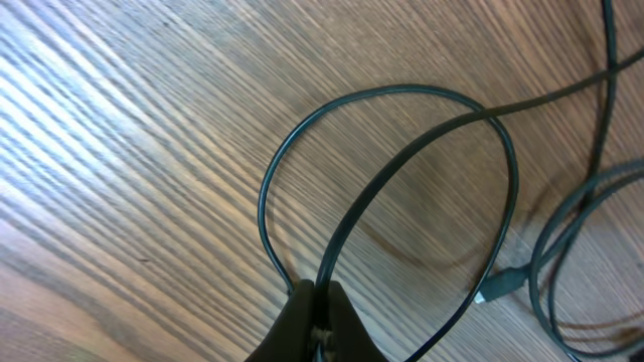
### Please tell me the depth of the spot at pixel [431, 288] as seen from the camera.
Estimated at 19.5 centimetres.

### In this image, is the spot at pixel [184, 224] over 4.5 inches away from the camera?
yep

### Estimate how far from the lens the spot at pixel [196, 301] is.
Close to 18.2 centimetres.

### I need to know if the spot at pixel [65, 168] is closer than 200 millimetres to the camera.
yep

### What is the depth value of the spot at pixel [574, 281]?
About 20.4 centimetres from the camera.

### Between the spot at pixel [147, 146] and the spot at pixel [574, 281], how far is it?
~25.8 centimetres

